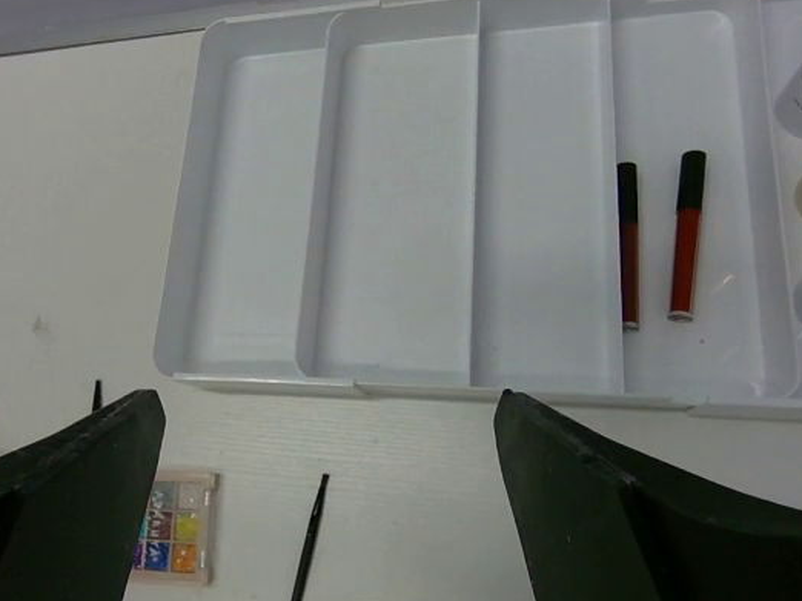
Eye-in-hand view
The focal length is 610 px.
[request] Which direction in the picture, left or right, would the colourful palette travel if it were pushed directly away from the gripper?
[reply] Left
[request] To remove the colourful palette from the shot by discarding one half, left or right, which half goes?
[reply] Left
